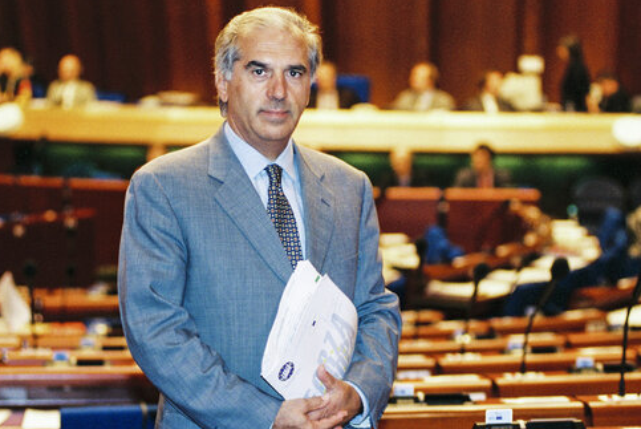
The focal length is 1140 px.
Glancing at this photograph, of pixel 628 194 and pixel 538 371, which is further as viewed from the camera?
pixel 628 194

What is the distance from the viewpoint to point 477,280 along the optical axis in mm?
3747

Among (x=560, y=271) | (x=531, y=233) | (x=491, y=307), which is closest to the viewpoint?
(x=560, y=271)

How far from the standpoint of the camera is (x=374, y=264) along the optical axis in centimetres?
237

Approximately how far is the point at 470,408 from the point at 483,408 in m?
0.03

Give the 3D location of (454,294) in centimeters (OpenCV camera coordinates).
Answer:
(71, 42, 605)

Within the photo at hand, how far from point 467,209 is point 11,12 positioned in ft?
31.6

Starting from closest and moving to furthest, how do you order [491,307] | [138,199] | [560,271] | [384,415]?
[138,199] → [384,415] → [560,271] → [491,307]

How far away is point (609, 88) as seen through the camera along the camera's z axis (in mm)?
10778

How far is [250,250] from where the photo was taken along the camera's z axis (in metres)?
2.14

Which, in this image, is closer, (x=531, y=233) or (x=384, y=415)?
(x=384, y=415)

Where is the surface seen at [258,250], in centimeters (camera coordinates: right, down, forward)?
(-12, 7, 214)

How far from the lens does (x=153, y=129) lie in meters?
10.2

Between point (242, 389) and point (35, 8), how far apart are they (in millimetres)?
14100

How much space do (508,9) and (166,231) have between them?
12.5 meters

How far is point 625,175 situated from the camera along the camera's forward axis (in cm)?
1039

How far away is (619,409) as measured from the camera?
8.72 feet

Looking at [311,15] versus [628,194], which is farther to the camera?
[311,15]

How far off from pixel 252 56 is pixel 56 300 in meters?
4.09

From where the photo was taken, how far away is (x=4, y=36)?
1608cm

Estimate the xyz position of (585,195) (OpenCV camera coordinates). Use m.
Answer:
(2.23, -0.16, 9.60)

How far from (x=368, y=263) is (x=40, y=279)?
21.4 ft

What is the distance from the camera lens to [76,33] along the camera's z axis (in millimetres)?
15139
